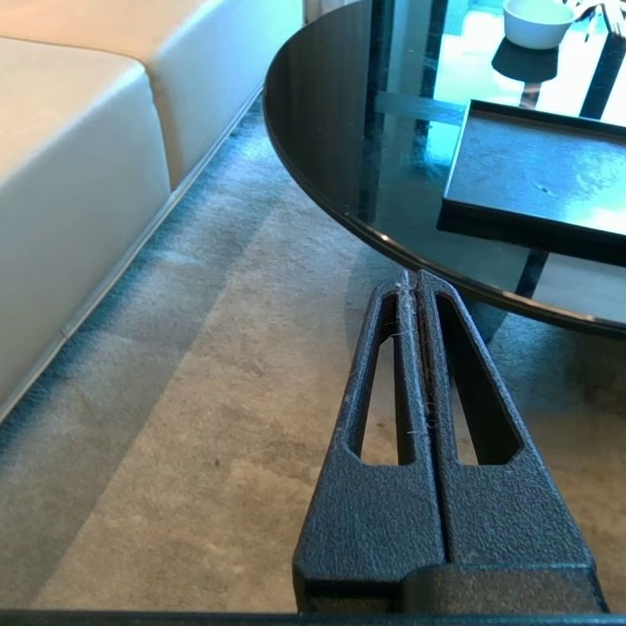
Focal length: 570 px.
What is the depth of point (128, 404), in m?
0.962
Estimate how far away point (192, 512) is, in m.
0.839
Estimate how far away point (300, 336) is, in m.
1.080
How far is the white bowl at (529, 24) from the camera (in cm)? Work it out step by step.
Real span ≈ 10.6 cm
Opposite edges: (504, 24), (570, 24)
Span in the image = 570 - 504 = 66 px
Distance = focal length · real span / span in the image = 570 · 10.6 / 66 = 91.5 cm
